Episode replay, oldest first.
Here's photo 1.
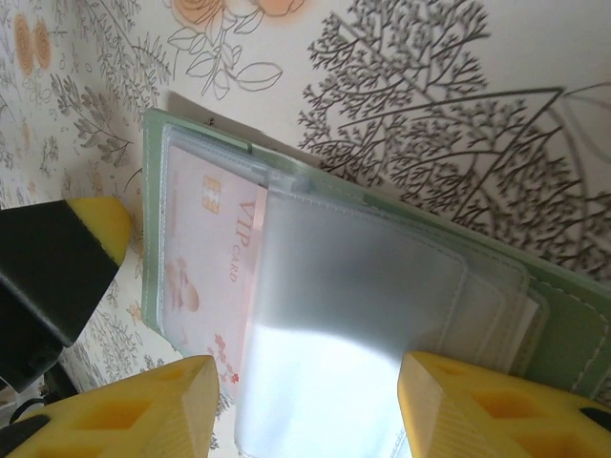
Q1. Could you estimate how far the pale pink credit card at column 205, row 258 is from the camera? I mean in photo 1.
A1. Close to 5.7 inches.

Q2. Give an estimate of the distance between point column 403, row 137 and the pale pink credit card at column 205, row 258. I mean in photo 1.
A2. The distance is about 3.6 inches.

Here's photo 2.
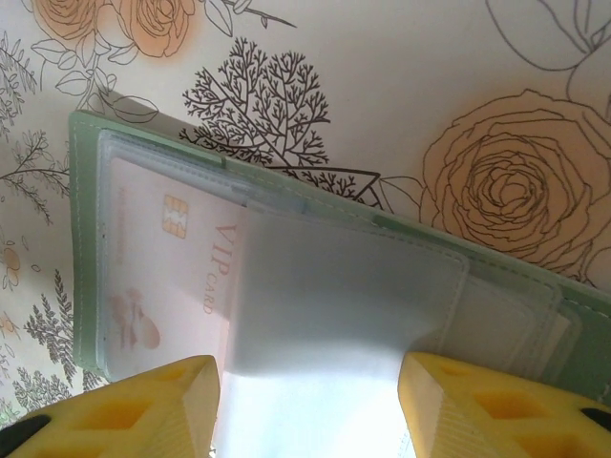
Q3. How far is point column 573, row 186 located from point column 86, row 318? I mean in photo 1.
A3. Around 6.8 inches.

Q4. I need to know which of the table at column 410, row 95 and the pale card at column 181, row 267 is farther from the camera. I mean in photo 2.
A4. The pale card, I'd say.

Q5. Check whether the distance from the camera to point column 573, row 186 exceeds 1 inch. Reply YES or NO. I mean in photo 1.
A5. YES

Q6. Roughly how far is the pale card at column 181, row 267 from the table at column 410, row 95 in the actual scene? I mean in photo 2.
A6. The distance is about 3.2 inches.

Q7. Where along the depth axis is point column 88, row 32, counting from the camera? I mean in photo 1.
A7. I'd say 7.5 inches.

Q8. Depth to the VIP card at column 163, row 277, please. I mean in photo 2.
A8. 4.6 inches.

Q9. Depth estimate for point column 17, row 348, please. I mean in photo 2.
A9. Maybe 7.8 inches.

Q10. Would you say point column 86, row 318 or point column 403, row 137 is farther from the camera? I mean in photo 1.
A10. The more distant is point column 86, row 318.

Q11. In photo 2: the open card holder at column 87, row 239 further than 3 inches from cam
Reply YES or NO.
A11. YES

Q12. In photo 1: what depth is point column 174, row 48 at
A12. 5.6 inches or so.

